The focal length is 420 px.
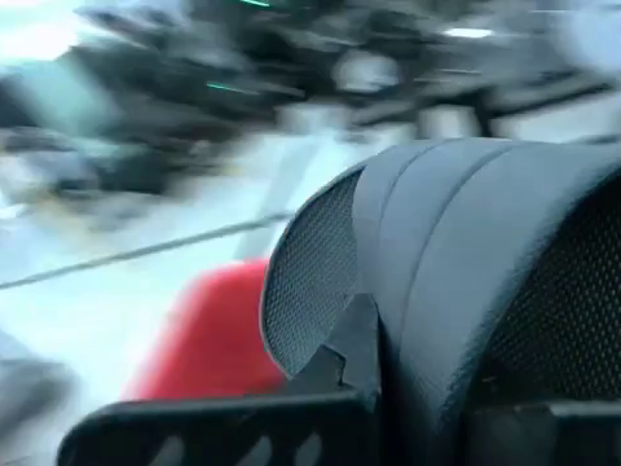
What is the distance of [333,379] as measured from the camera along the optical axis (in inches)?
2.46

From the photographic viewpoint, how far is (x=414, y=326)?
0.08 m

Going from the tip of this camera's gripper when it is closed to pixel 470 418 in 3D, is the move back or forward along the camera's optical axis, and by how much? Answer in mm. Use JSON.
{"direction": "back", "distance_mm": 55}

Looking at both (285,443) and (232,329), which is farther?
(232,329)

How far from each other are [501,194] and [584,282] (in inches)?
2.51

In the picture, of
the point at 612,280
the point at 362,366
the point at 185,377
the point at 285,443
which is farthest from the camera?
the point at 185,377

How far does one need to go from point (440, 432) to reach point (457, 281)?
25mm

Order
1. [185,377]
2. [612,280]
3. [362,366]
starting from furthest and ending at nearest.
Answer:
[185,377]
[612,280]
[362,366]

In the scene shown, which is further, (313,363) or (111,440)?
(313,363)

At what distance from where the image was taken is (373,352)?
0.07 m

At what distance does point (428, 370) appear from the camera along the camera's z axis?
0.228 feet

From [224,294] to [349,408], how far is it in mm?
644

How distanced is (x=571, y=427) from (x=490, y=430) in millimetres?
16

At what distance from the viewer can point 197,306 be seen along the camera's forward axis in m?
0.67

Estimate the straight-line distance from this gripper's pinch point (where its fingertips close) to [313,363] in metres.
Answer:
0.04

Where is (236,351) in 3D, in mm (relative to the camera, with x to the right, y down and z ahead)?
(-125, 202, 725)

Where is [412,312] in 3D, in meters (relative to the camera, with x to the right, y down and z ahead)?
(0.020, 0.016, 0.080)

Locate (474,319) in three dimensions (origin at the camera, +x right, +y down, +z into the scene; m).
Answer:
(0.026, 0.014, 0.064)

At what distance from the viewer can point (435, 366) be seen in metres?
0.07

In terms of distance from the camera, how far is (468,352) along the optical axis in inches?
2.47

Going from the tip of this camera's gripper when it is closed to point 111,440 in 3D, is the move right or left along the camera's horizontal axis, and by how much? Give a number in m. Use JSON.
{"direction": "left", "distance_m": 0.037}

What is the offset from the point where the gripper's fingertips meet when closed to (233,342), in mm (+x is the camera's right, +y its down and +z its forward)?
(-148, 164, 609)

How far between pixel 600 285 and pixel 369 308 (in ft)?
0.24

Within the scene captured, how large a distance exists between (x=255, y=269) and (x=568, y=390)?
542mm

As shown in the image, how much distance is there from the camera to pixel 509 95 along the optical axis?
3.240ft

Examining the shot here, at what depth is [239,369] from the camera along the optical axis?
0.73 meters
